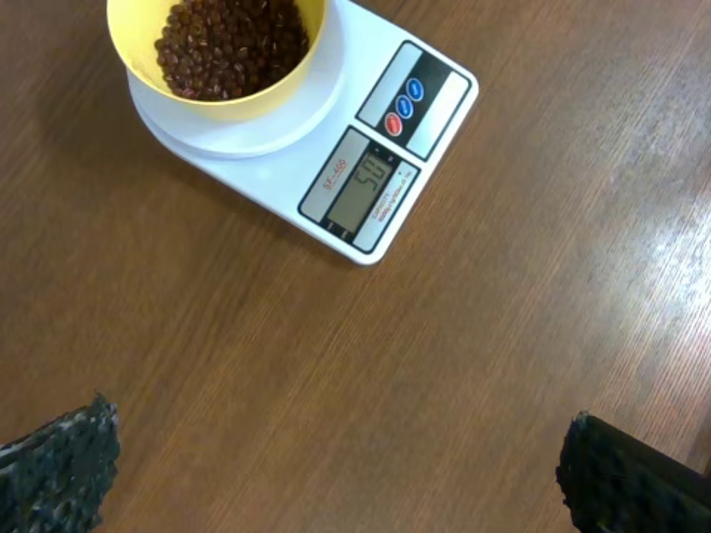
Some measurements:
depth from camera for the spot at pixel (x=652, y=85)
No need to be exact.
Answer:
The depth is 35 centimeters.
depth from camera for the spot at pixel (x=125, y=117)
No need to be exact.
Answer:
The depth is 34 centimeters.
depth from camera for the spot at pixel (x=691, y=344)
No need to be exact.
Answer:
The depth is 32 centimeters.
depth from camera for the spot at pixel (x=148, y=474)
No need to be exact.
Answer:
The depth is 30 centimeters.
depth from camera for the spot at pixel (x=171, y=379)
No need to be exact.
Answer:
The depth is 31 centimeters.
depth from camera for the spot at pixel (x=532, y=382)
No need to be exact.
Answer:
The depth is 31 centimeters.
